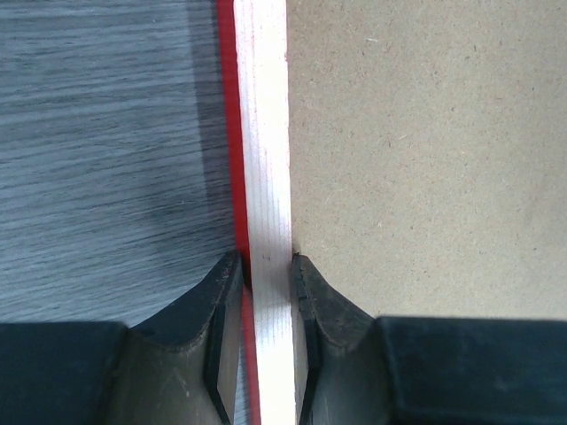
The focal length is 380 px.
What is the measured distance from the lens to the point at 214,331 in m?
0.083

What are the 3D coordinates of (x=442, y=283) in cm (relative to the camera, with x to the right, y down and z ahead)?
(7.7, 3.5, 18.9)

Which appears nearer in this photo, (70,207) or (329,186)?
(70,207)

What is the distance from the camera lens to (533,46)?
158 millimetres

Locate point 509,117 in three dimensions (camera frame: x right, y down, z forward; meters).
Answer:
(0.097, -0.041, 0.167)

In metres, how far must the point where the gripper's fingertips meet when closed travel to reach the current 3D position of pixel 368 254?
0.046

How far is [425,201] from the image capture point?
0.165 metres

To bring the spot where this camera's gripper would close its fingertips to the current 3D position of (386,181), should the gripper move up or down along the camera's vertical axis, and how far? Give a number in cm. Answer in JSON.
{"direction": "up", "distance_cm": 3.1}

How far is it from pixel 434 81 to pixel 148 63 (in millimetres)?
103

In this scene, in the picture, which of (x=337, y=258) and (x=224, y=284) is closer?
(x=224, y=284)

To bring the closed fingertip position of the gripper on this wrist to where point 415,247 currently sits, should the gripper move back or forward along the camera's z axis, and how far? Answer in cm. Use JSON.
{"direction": "forward", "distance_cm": 2.4}

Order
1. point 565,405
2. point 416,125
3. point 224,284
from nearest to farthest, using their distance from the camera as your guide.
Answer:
point 565,405, point 224,284, point 416,125

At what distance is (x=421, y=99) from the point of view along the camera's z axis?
0.146m

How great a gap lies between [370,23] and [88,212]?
0.374ft

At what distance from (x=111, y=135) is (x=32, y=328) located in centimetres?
9.8

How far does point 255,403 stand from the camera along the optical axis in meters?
0.170

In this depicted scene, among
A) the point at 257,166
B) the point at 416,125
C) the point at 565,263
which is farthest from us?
the point at 565,263

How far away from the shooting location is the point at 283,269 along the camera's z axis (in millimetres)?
142

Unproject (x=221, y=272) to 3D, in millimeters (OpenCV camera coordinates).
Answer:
(-19, 19, 118)

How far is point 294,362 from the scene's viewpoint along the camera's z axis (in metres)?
0.156

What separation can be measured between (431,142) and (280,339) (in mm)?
99

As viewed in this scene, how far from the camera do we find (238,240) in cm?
14.4

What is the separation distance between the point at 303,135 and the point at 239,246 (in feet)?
0.156

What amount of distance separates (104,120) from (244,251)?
0.209ft

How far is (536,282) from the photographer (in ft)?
0.717

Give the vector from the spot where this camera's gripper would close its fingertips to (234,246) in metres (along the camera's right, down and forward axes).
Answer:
(-0.012, -0.005, 0.001)

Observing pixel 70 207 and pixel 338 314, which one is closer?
pixel 338 314
